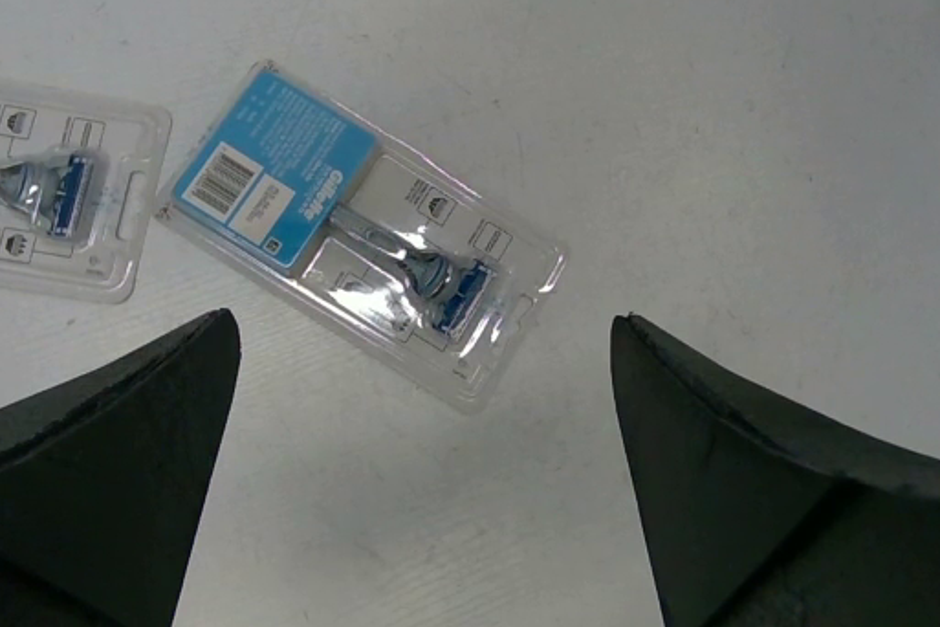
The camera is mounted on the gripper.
The gripper backs away from the barcode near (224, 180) by moving to the right.
Horizontally, the blue printed card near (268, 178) falls on this side of the gripper in the photo: left
